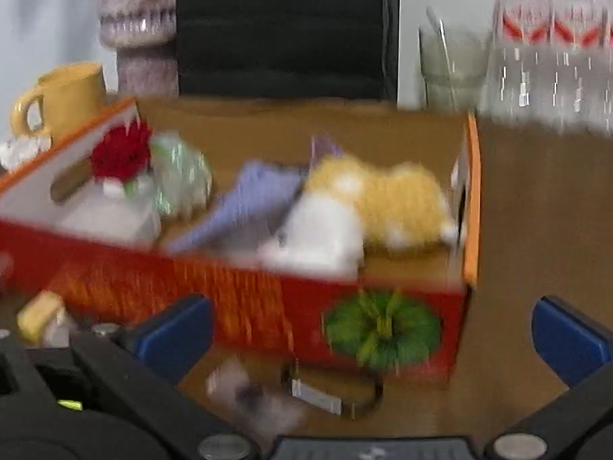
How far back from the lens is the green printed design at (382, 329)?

24.0 centimetres

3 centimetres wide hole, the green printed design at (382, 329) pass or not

No

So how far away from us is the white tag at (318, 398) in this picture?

24.6 centimetres

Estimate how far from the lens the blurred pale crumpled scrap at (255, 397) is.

24.4 centimetres

